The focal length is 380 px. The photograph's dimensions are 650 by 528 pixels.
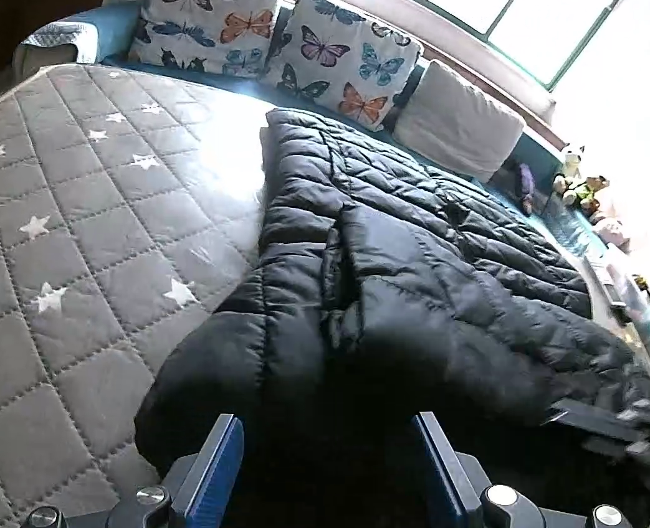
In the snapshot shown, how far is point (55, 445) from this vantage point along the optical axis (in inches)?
5.26

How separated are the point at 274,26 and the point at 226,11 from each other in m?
0.253

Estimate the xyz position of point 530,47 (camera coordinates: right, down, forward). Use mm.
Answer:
(1686, -1892, 2451)

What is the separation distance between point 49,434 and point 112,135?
289 millimetres

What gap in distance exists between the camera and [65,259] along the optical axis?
20.6 centimetres

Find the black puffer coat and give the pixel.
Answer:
(425, 287)

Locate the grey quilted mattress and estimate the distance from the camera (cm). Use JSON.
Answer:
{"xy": [14, 262], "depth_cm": 18.8}

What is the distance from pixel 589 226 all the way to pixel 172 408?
224.2 centimetres

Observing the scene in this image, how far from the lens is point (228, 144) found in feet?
1.227

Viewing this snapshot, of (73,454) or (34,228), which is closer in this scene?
(73,454)

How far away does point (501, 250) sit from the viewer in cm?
37.4

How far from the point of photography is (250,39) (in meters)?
1.603

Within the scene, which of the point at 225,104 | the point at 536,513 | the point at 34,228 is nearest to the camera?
the point at 536,513

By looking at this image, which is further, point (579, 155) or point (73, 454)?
point (579, 155)

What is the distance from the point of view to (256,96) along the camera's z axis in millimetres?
1501

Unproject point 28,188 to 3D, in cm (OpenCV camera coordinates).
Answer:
(-24.0, -7.2, 23.5)

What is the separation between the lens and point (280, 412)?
136 mm

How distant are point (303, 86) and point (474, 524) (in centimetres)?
191.9

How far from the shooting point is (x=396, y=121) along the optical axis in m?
1.848

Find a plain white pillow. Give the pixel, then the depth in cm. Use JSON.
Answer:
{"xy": [457, 122], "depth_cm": 181.4}
